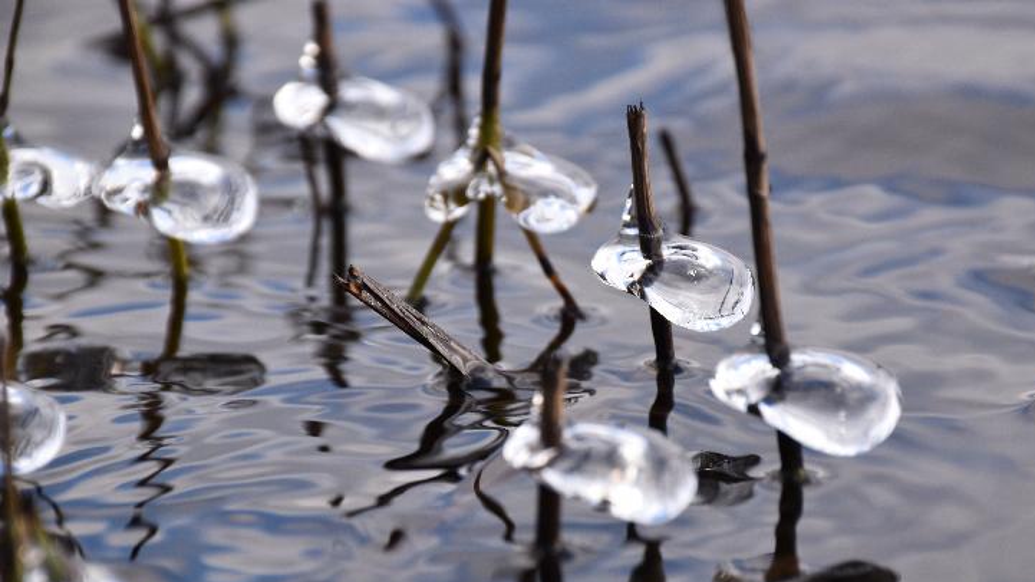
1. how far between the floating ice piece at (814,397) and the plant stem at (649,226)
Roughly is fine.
3 inches
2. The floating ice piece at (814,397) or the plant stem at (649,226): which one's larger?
the plant stem
